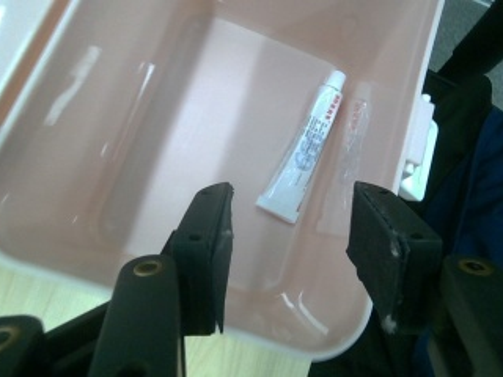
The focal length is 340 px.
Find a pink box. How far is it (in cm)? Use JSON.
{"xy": [84, 157], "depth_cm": 21.4}
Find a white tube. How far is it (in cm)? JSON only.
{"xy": [302, 145], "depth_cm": 26.7}
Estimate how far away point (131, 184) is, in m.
0.25
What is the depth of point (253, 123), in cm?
27.8
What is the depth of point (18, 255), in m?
0.12
